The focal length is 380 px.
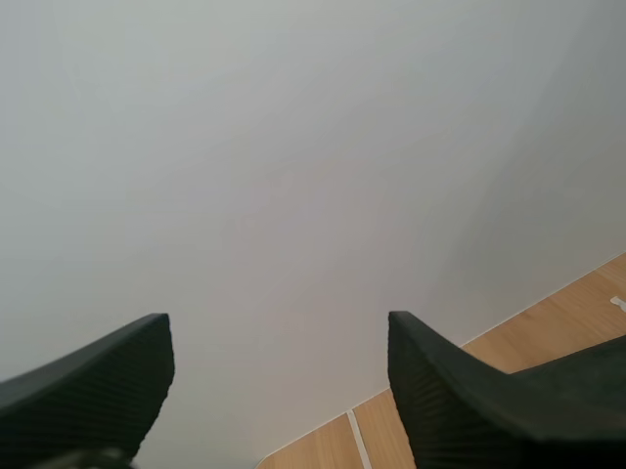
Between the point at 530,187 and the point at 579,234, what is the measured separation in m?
0.14

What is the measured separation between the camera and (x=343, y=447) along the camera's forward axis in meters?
0.62

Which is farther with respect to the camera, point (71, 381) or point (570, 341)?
point (570, 341)

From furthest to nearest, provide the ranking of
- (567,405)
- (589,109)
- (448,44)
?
1. (589,109)
2. (448,44)
3. (567,405)

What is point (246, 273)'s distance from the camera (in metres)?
0.48

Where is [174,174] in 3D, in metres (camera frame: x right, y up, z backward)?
(-0.156, 0.062, -0.406)

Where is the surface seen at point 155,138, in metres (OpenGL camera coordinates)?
(-0.168, 0.096, -0.385)

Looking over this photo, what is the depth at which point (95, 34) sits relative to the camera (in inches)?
13.18

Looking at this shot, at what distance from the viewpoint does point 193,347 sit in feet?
1.72

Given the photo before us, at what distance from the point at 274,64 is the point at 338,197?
0.17 metres

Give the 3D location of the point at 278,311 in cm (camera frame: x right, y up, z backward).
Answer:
(-5.7, -10.9, -52.4)

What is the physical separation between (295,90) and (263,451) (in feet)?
2.00

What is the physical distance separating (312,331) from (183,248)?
224mm

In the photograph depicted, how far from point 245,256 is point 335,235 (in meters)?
0.12

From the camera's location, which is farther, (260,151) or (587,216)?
(587,216)

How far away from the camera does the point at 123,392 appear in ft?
0.30

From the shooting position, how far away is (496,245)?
549mm

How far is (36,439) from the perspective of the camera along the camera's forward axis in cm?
6.6

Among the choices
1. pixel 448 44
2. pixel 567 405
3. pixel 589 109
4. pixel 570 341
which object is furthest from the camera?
pixel 570 341

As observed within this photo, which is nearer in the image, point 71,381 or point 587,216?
point 71,381

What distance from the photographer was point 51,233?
0.41 meters

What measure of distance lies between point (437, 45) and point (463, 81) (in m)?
0.05

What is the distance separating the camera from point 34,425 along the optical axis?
6.5 centimetres
